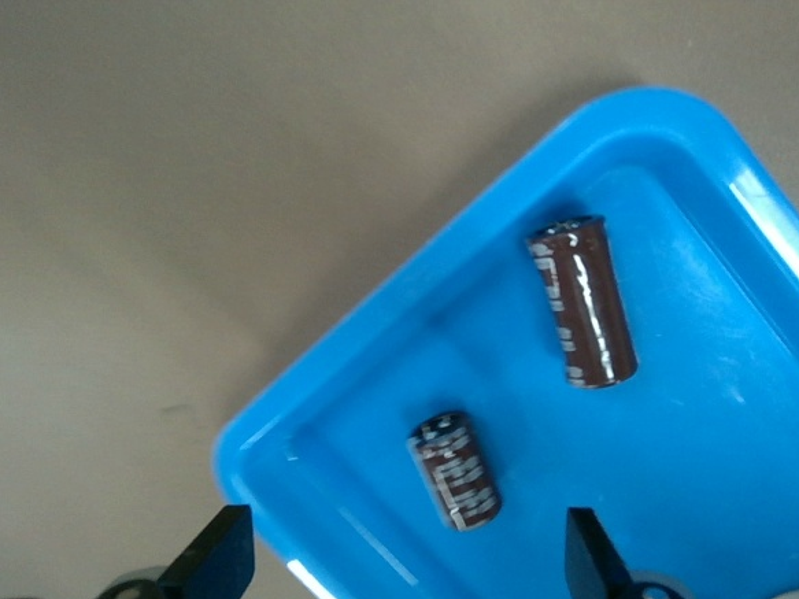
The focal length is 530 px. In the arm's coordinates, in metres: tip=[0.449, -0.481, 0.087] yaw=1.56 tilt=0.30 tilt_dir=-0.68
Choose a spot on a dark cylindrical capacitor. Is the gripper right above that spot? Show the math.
Dark cylindrical capacitor: at (570, 250)
Going straight down, the gripper lands at: (447, 432)
Offset right in the image ≈ 0.046 m
Offset up in the image ≈ 0.080 m
Image right, in the arm's axes = (cos(yaw), sin(yaw)) = (cos(1.56), sin(1.56)) = (0.011, 1.000)
Image up, in the arm's axes = (-sin(yaw), cos(yaw)) = (-1.000, 0.011)
Move = offset right × image right + offset up × image up = 0.046 × (0.011, 1.000) + 0.080 × (-1.000, 0.011) = (-0.079, 0.047) m
New position = tip + move = (0.449, -0.481) + (-0.079, 0.047) = (0.370, -0.434) m
Distance to move = √((-0.079)² + 0.047²) = 0.092 m
Lined up (within 0.02 m)? 0.092 ≥ 0.02, so no
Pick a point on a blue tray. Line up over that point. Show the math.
Blue tray: at (722, 465)
Going straight down, the gripper lands at: (447, 432)
Offset right in the image ≈ 0.118 m
Offset up in the image ≈ -0.018 m
Image right, in the arm's axes = (cos(yaw), sin(yaw)) = (cos(1.56), sin(1.56)) = (0.011, 1.000)
Image up, in the arm's axes = (-sin(yaw), cos(yaw)) = (-1.000, 0.011)
Move = offset right × image right + offset up × image up = 0.118 × (0.011, 1.000) + (-0.018) × (-1.000, 0.011) = (0.019, 0.118) m
New position = tip + move = (0.449, -0.481) + (0.019, 0.118) = (0.468, -0.363) m
Distance to move = √(0.019² + 0.118²) = 0.120 m
Lined up already (within 0.02 m)? 0.120 ≥ 0.02, so no
